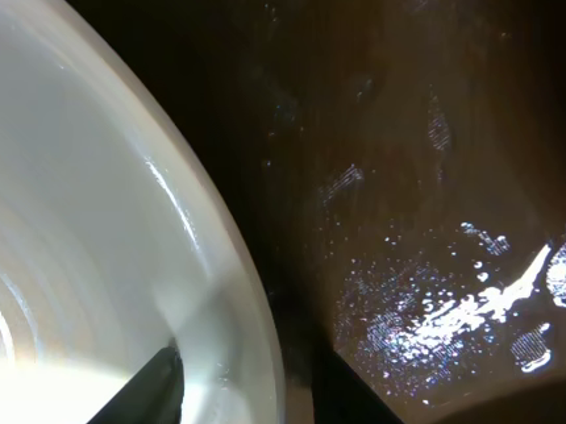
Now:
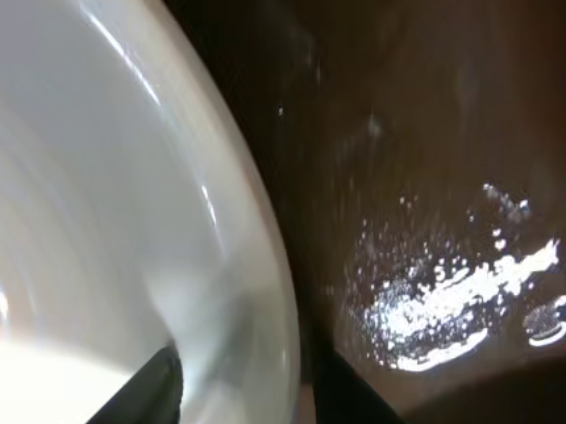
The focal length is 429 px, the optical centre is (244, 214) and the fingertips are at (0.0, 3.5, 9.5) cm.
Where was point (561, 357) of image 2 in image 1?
[550, 382]
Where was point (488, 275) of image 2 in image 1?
[474, 306]
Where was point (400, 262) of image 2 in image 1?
[389, 297]
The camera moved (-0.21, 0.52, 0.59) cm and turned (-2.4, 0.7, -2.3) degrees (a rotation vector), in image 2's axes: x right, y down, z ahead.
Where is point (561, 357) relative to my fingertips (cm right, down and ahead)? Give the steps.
Match in image 1: (550, 382)
Lens distortion: small
Corrected for the turn = (550, 382) rotated by (2.4, -0.7, 2.3) degrees = (531, 372)
Shift in x = 531 - 561 = -30 px
Pixels from centre = 531 - 244 = 287 px
Depth = (focal length · move right - pixels from centre · move ahead) / shift = (429 · (-0.21) - 287 · 0.59) / (-30) = (-90.09 - 169.33) / (-30) = -259.42 / (-30) = 8.6 cm
Right of the camera = (x - centre x) · depth / focal length = (561 - 244) · 8.6 / 429 = 6.4 cm
Down from the camera = (y - centre y) · depth / focal length = (357 - 214) · 8.6 / 429 = 2.9 cm
Offset = (right, down, depth) - fingertips = (6.4, 2.9, 8.6) - (0.0, 3.5, 9.5) = (6.4, -0.6, -0.9) cm
Between the fingers? no
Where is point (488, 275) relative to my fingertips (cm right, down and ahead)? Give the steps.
Match in image 1: (474, 306)
Lens distortion: small
Corrected for the turn = (474, 306) rotated by (2.4, -0.7, 2.3) degrees = (462, 296)
Shift in x = 462 - 488 = -26 px
Pixels from centre = 462 - 244 = 218 px
Depth = (focal length · move right - pixels from centre · move ahead) / shift = (429 · (-0.21) - 218 · 0.59) / (-26) = (-90.09 - 128.62) / (-26) = -218.71 / (-26) = 8.4 cm
Right of the camera = (x - centre x) · depth / focal length = (488 - 244) · 8.4 / 429 = 4.8 cm
Down from the camera = (y - centre y) · depth / focal length = (275 - 214) · 8.4 / 429 = 1.2 cm
Offset = (right, down, depth) - fingertips = (4.8, 1.2, 8.4) - (0.0, 3.5, 9.5) = (4.8, -2.3, -1.1) cm
Between the fingers? no
